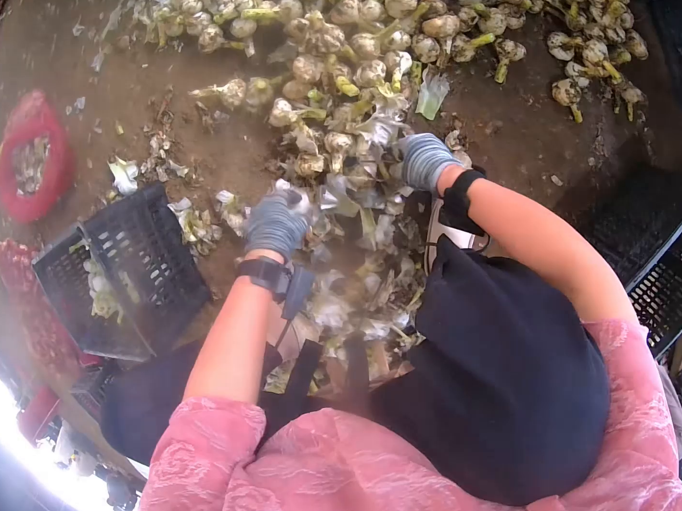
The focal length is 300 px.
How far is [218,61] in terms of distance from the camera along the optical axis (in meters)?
0.400

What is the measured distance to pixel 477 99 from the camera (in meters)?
0.394

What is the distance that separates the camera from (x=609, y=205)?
403 mm

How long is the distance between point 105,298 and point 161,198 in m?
0.344

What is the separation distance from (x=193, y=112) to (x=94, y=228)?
0.267m

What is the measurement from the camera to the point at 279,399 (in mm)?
484

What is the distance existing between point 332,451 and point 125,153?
2.158 ft

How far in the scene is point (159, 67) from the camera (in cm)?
40.9

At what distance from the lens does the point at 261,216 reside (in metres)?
0.377

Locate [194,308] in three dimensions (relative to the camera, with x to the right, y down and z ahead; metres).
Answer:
(-0.323, 0.115, 0.591)

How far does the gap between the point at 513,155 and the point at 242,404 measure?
537 millimetres

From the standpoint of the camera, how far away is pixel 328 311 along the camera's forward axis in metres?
0.528

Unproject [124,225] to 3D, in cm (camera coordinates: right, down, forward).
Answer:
(-38.1, -5.4, 41.7)

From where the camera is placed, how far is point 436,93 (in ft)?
1.319

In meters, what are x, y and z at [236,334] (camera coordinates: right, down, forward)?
(-0.112, 0.083, 0.296)

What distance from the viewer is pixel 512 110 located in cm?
39.3
